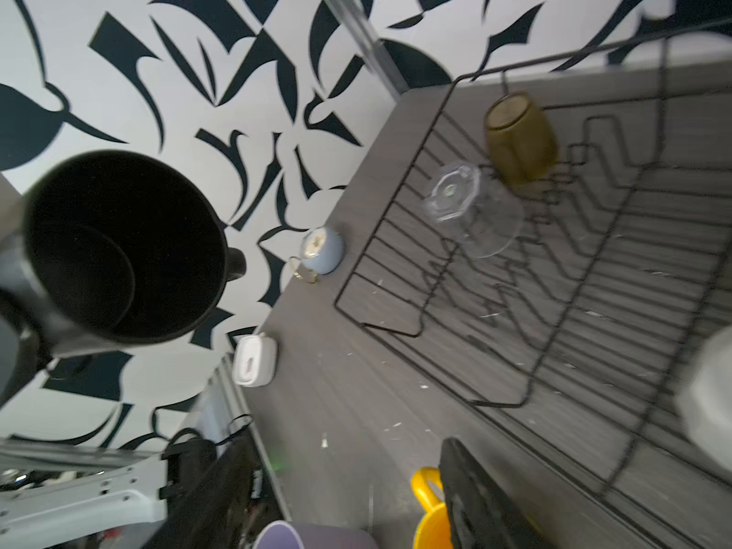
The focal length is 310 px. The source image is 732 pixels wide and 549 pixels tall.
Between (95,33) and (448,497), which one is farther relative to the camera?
(95,33)

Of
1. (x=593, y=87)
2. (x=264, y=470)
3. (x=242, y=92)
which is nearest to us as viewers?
(x=264, y=470)

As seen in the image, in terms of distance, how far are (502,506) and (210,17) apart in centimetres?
70.7

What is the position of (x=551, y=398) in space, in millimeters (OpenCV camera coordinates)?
(179, 113, 310)

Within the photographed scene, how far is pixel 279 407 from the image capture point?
0.54 m

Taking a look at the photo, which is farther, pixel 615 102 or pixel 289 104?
pixel 289 104

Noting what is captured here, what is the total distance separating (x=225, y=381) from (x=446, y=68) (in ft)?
2.59

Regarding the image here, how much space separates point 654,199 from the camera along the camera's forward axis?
327 mm

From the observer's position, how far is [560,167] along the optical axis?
1.318ft

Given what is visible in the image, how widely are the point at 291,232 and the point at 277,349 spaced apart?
0.27 meters

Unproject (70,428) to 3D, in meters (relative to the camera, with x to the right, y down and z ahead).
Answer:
(-0.615, 0.300, 0.594)

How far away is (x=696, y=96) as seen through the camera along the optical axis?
34.7 cm

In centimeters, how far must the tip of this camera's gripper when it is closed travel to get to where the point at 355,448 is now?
36.8

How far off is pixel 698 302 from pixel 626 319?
48mm

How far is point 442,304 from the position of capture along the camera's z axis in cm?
42.6

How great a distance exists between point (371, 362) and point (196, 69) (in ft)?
1.83

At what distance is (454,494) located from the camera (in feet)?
0.28

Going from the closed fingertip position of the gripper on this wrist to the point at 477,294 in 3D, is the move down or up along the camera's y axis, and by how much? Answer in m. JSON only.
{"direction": "up", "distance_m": 0.027}

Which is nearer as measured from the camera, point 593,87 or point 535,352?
point 535,352

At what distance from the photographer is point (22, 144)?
1.401ft

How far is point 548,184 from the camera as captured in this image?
39.4 centimetres

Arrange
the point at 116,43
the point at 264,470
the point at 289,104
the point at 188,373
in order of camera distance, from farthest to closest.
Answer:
1. the point at 188,373
2. the point at 289,104
3. the point at 116,43
4. the point at 264,470

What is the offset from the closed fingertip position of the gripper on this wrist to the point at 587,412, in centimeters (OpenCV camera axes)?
(20.6, 6.6, 19.7)

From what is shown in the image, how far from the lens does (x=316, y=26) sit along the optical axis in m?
0.62

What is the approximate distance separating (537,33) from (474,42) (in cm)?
10.6

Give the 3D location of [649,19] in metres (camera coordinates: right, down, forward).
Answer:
(0.332, -0.280, 0.389)

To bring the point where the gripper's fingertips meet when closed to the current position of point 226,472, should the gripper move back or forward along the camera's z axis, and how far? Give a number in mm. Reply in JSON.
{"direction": "back", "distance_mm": 21}
